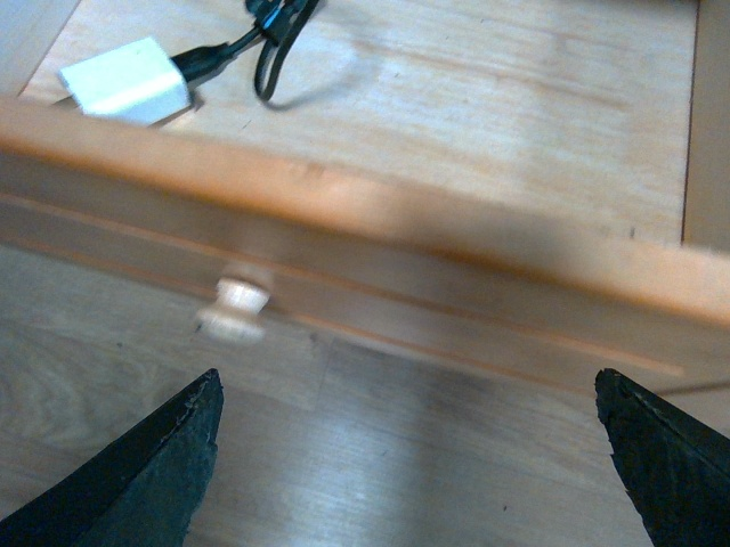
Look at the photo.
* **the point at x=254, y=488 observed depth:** 17.6 in.
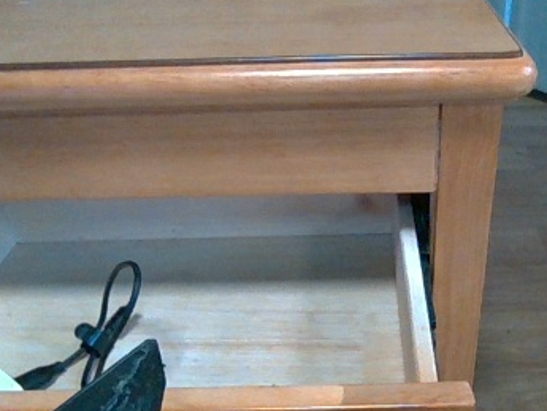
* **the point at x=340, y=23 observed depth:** 16.8 in.
